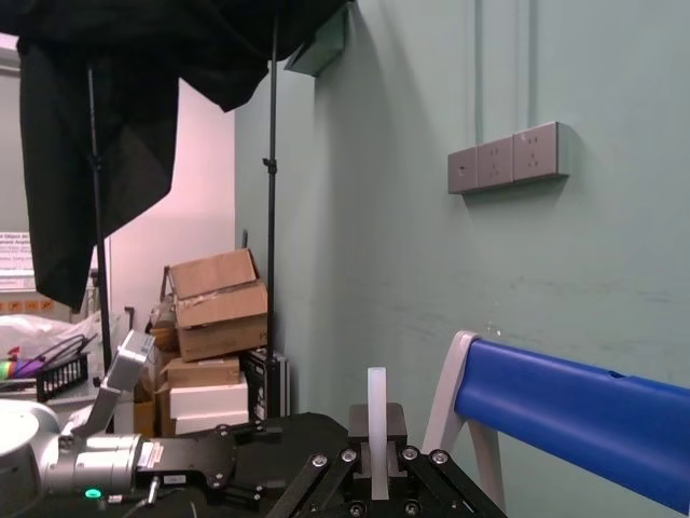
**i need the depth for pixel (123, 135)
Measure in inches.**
48.0 in

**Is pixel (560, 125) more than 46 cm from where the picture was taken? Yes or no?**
yes

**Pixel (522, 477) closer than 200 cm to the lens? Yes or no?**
yes

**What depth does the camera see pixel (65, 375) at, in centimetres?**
116.4 cm

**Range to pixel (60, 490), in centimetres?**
39.6 cm

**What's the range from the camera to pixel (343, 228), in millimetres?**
1413 mm

